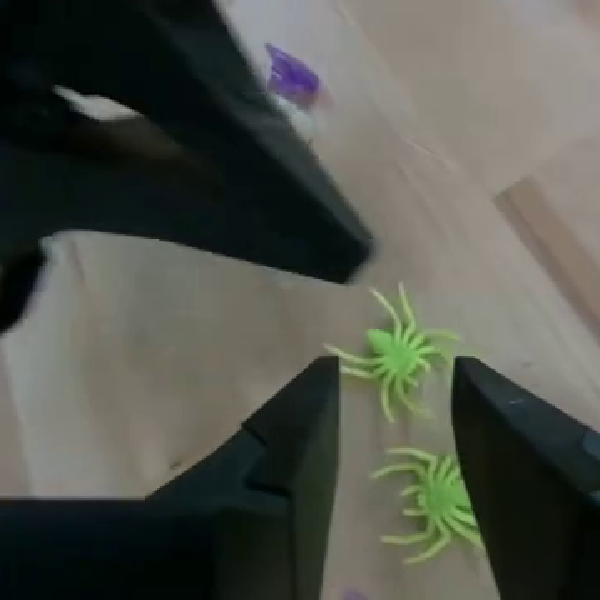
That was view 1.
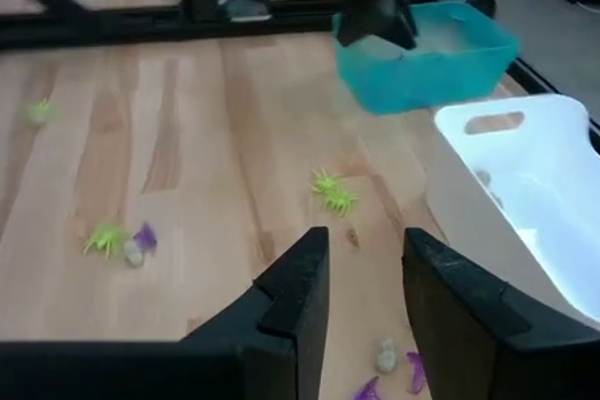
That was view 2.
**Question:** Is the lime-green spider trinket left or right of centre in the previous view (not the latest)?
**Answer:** right

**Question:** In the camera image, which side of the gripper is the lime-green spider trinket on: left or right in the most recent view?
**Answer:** left

